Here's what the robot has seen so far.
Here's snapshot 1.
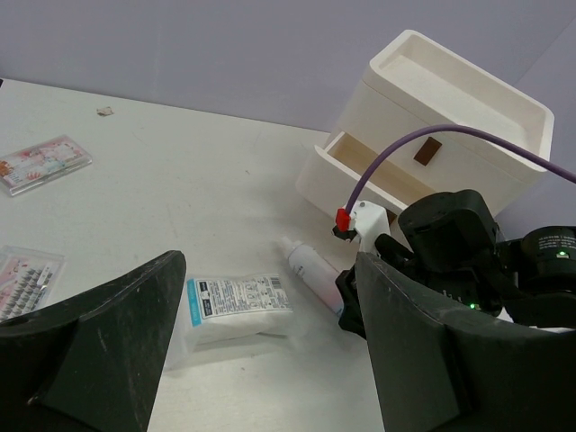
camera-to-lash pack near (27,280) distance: 38.4 centimetres
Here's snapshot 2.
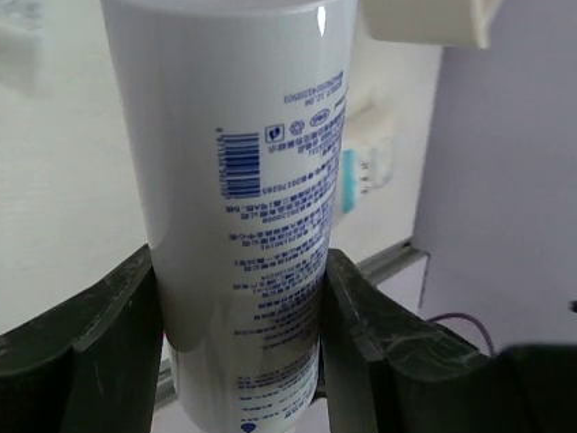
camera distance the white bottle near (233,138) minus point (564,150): -63.7 centimetres
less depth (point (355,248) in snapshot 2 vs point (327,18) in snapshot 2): point (327,18) in snapshot 2
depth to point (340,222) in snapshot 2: 60.8 centimetres
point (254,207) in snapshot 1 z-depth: 58.1 centimetres
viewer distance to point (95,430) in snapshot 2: 8.5 centimetres
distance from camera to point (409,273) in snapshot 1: 34.8 centimetres
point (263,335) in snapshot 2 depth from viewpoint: 11.6 centimetres
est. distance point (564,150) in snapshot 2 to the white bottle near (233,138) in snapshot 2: 74.3 centimetres
